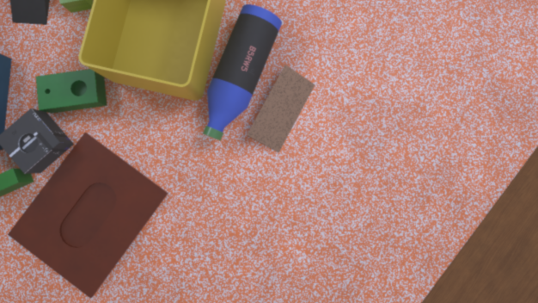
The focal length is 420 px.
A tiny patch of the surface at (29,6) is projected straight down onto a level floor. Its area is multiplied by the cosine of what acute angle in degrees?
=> 22 degrees.
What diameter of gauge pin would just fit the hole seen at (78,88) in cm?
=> 2.5 centimeters.
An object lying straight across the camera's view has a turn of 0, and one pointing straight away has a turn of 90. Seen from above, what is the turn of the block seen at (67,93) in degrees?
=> 8 degrees.
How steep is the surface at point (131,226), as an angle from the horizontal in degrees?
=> 0 degrees.
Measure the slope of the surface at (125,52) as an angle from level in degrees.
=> 0 degrees.
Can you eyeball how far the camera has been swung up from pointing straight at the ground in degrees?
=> 2 degrees.
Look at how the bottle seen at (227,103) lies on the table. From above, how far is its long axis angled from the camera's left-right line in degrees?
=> 68 degrees.
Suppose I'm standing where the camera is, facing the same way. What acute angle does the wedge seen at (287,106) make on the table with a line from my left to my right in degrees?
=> 62 degrees.
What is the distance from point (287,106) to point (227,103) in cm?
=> 10.4 centimeters.
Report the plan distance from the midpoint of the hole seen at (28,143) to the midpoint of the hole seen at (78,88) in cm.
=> 11.0 centimeters.
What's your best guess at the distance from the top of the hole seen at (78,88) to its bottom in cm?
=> 1.5 centimeters.
